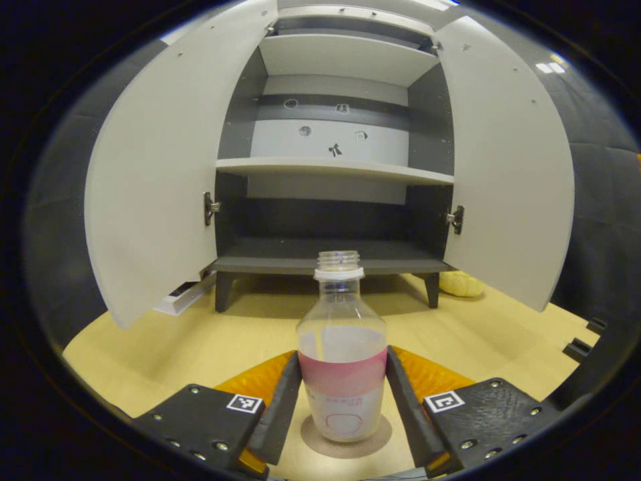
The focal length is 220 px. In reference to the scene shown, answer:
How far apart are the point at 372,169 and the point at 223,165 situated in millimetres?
272

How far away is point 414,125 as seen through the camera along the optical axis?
572 mm

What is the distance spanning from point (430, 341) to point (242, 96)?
0.77 meters

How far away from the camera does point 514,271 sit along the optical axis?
221mm

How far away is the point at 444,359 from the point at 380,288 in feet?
0.99

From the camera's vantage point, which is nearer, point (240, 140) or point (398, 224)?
point (240, 140)

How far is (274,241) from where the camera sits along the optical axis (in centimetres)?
53.3

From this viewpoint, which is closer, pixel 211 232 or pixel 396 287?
pixel 211 232

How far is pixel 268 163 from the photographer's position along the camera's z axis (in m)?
0.34

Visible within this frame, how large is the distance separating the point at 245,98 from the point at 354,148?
0.39 meters

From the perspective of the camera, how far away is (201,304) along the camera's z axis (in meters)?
0.43

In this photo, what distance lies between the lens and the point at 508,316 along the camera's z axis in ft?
1.19

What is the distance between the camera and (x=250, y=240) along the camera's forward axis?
20.83 inches

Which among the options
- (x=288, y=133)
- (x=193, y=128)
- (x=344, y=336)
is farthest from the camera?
(x=288, y=133)

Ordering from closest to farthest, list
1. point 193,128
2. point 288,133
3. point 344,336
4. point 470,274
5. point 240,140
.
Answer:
point 344,336 < point 193,128 < point 470,274 < point 240,140 < point 288,133

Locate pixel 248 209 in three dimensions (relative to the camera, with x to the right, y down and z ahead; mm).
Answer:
(-209, -102, 589)

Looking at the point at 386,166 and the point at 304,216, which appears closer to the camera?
the point at 386,166

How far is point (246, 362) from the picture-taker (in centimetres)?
28.3

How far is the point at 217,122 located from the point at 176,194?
0.20 m

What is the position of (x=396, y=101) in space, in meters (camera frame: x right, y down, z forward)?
(0.267, -0.592, 0.596)

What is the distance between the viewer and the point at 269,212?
23.57 inches

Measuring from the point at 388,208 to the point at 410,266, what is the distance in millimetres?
293

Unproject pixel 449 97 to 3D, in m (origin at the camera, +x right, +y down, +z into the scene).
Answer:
(0.317, -0.422, 0.351)
